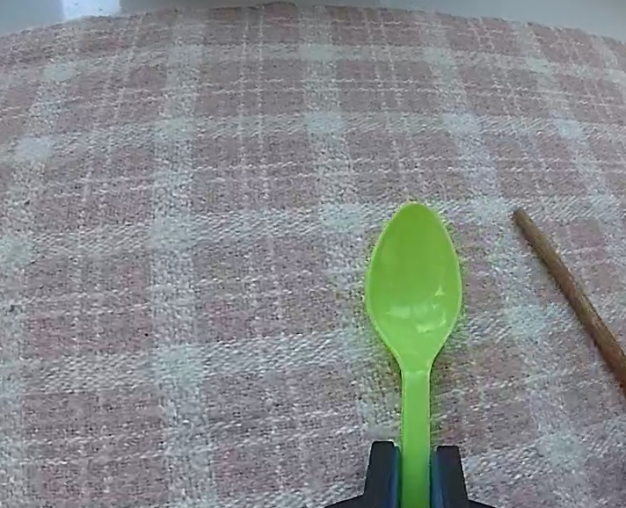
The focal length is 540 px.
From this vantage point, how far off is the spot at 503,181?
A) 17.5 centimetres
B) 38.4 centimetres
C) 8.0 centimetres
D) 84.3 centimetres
A
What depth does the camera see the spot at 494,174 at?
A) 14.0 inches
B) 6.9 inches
B
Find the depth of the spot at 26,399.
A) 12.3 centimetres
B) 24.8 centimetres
A
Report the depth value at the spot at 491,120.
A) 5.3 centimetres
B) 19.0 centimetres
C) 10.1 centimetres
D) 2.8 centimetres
B
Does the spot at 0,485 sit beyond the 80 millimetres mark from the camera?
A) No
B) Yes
B
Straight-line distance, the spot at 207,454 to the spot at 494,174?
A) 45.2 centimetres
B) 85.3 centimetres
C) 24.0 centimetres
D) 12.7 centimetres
D
